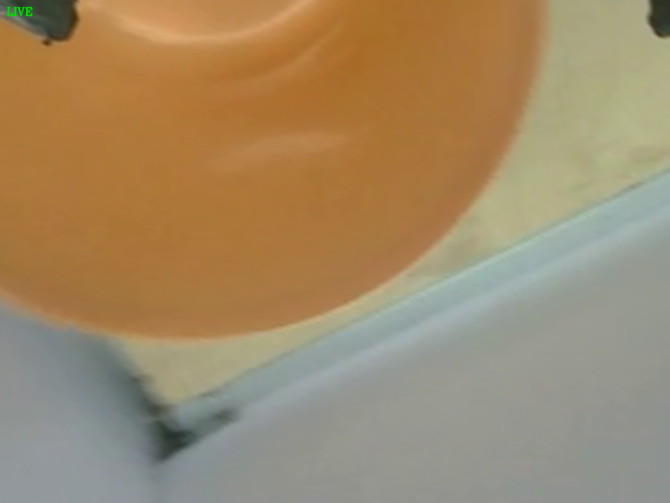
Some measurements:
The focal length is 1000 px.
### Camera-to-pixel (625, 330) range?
60.4 cm

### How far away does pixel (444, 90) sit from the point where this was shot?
37.5 cm

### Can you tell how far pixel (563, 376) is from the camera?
60.1 cm

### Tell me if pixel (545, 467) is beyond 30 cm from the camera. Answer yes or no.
Yes

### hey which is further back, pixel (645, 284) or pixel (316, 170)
Pixel (645, 284)

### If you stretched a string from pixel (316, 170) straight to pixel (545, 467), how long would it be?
24.3 cm

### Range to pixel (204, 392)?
71.8 cm

